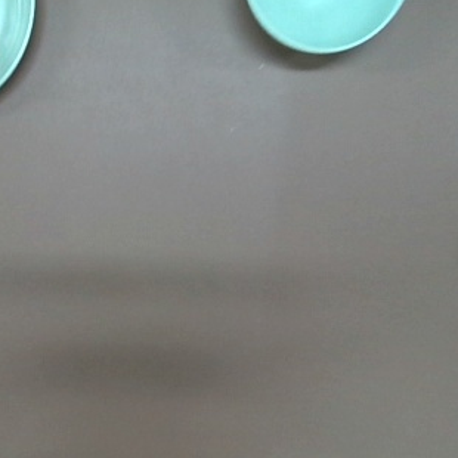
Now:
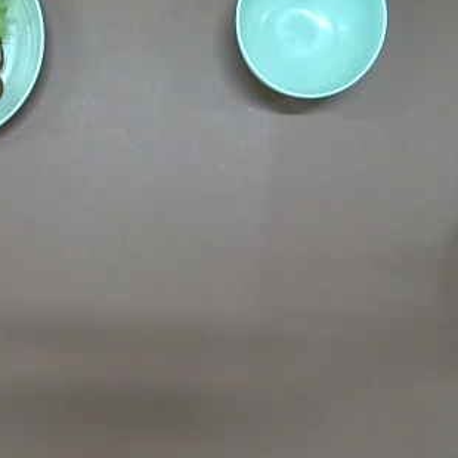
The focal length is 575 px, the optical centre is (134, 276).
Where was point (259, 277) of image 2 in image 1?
[272, 248]
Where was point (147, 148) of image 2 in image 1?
[149, 112]
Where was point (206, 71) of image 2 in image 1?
[212, 26]
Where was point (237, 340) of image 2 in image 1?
[249, 315]
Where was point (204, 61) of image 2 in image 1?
[210, 14]
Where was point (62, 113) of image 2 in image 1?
[58, 77]
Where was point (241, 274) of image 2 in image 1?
[253, 245]
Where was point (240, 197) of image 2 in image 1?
[250, 163]
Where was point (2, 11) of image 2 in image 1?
out of view
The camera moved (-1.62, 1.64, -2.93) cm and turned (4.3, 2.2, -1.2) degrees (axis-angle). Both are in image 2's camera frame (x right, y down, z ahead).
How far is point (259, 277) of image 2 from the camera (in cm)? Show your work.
Same point in image 1: (272, 248)
Lens distortion: small
Without the rotation = (272, 248) rotated by (-4.3, -2.2, 1.2) degrees = (249, 294)
Parallax in y = 294 - 277 = 17 px
Pixels from centre = 294 - 276 = 18 px
Depth = (focal length · move down - pixels from centre · move ahead) / parallax = (575 · 1.64 - 18 · (-2.93)) / 17 = (943 - (-52.74)) / 17 = 995.74 / 17 = 58.6 cm
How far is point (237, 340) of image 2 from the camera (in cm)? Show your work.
Same point in image 1: (249, 315)
Lens distortion: small
Without the rotation = (249, 315) rotated by (-4.3, -2.2, 1.2) degrees = (226, 360)
Parallax in y = 360 - 340 = 20 px
Pixels from centre = 360 - 276 = 84 px
Depth = (focal length · move down - pixels from centre · move ahead) / parallax = (575 · 1.64 - 84 · (-2.93)) / 20 = (943 - (-246.12)) / 20 = 1189.12 / 20 = 59.5 cm
